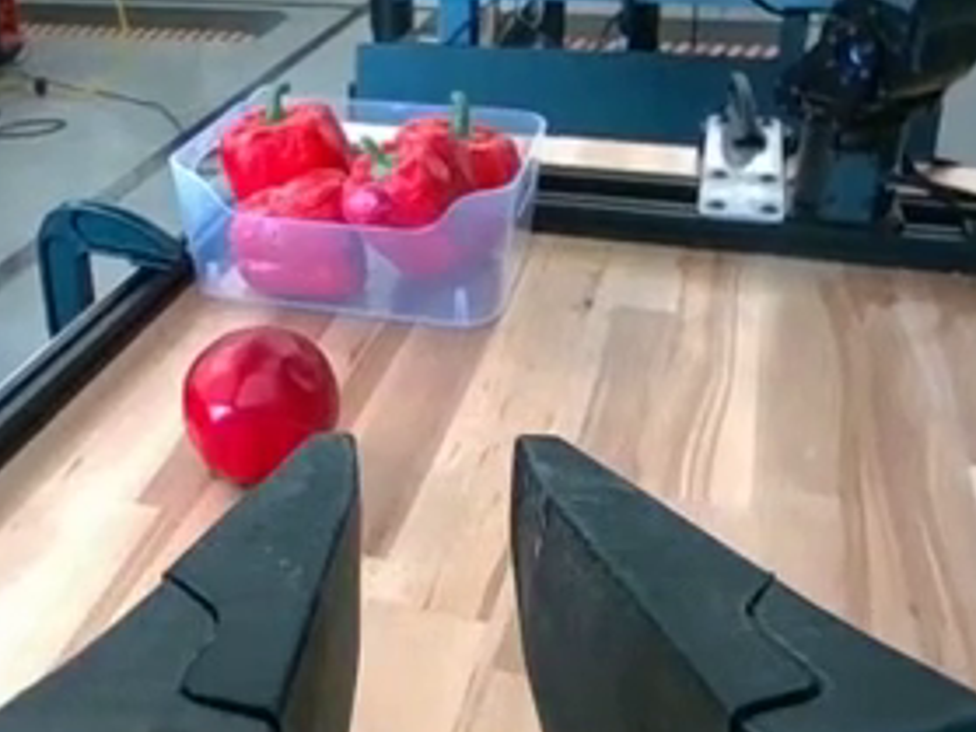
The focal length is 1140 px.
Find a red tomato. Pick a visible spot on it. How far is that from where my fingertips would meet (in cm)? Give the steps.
Where the fingertips would meet: at (448, 496), depth ~ 11.0 cm
Red tomato: at (260, 404), depth ~ 46.9 cm
Forward = object depth - fingertip depth = 46.9 - 11.0 = 35.9 cm
Right of the fingertips ~ -4.4 cm
Down from the fingertips ~ 2.5 cm
Distance = sqrt(forward**2 + right**2 + down**2) = sqrt(35.9**2 + (-4.4)**2 + 2.5**2) = 36.3 cm
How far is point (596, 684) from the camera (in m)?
0.079
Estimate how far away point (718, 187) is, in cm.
71.7
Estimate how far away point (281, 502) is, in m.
0.088
